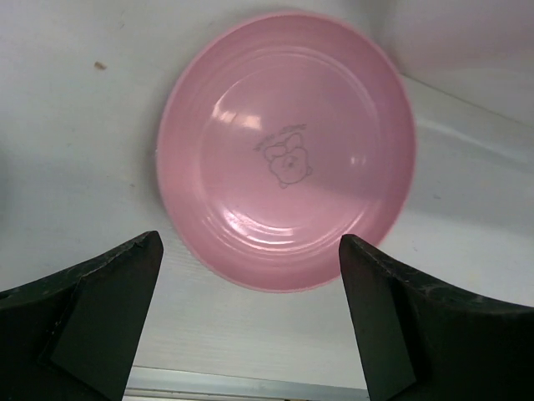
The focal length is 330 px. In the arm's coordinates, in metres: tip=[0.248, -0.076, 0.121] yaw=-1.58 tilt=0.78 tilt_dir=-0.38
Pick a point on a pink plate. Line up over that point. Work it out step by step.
Pink plate: pixel (286, 141)
Going straight down, the gripper lands at: (206, 203)
Gap right in the image ~ 0.064 m
Gap up in the image ~ 0.047 m
Image right, in the arm's axes = (cos(yaw), sin(yaw)) = (cos(-1.58), sin(-1.58)) = (-0.009, -1.000)
Image up, in the arm's axes = (-sin(yaw), cos(yaw)) = (1.000, -0.009)
Move = gap right * image right + gap up * image up = 0.064 * (-0.009, -1.000) + 0.047 * (1.000, -0.009) = (0.046, -0.064) m
Target = tip + move = (0.248, -0.076) + (0.046, -0.064) = (0.294, -0.140) m
Distance to move = sqrt(0.046**2 + (-0.064)**2) = 0.079 m
Already lined up (within 0.02 m)? 0.079 >= 0.02, so no
